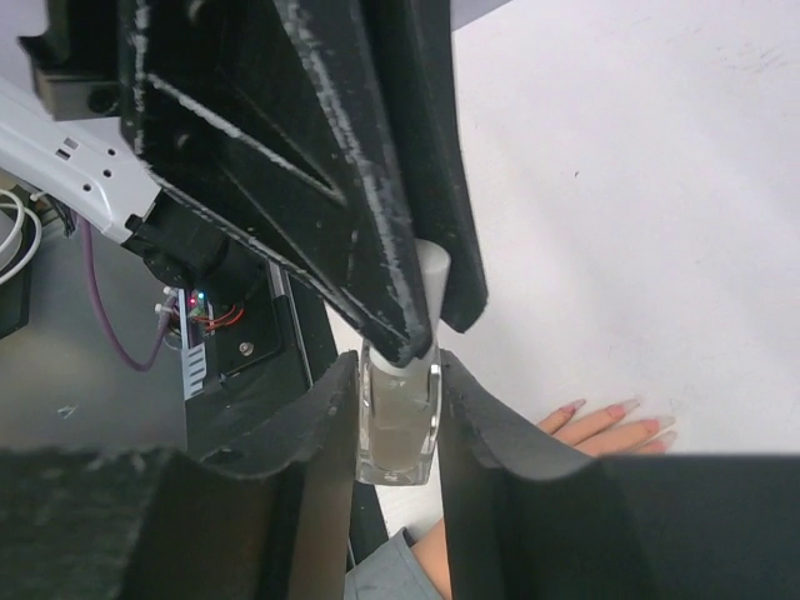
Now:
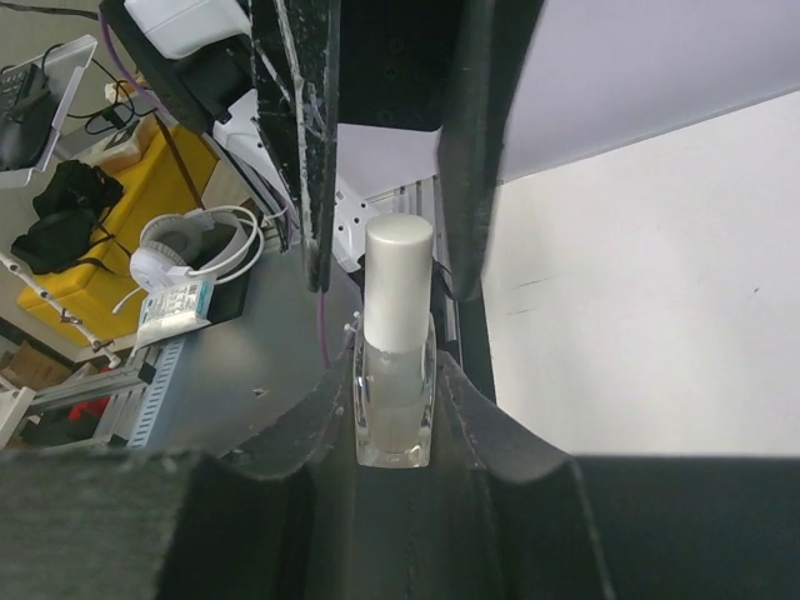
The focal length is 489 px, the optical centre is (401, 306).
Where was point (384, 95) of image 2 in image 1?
moved
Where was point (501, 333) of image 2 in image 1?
hidden
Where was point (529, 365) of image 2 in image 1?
hidden
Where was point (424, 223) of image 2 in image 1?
moved
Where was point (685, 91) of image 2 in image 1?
out of view
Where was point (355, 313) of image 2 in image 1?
[165, 289]
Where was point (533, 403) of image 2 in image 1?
hidden
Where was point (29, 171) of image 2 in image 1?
out of view
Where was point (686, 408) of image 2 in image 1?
[528, 312]
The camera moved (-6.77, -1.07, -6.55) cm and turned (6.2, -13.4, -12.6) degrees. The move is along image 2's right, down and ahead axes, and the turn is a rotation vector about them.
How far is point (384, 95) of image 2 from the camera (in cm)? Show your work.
Same point in image 1: it moved, so can't triangulate
Depth ≈ 15.6 cm
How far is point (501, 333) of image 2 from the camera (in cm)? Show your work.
Same point in image 1: hidden, so can't triangulate
Depth ≈ 56.9 cm
